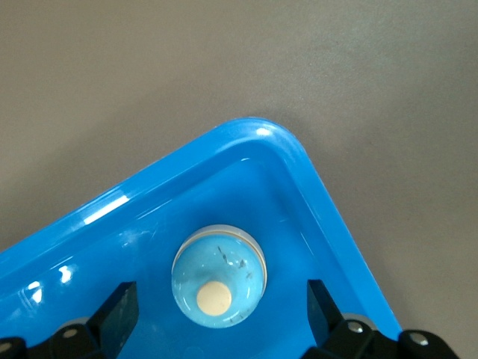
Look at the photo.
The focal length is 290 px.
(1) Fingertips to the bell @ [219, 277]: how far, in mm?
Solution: 5mm
